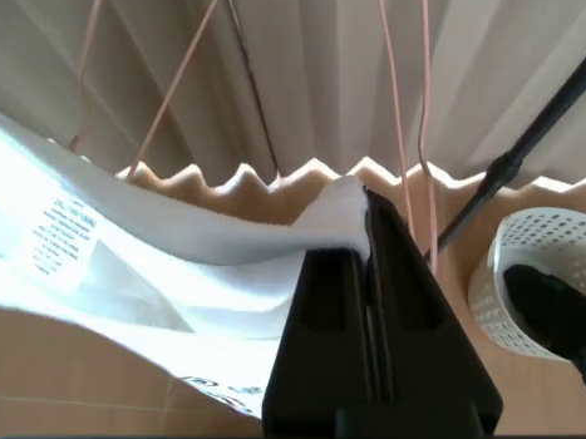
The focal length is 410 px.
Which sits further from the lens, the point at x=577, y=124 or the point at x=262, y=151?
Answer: The point at x=262, y=151.
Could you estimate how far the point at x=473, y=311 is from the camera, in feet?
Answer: ~3.9 feet.
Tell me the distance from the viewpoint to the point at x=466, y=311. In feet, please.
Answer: ~4.0 feet.
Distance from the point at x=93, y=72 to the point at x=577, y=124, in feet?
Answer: ~4.0 feet.
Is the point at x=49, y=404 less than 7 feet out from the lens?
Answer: Yes.
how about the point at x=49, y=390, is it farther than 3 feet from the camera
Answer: Yes.
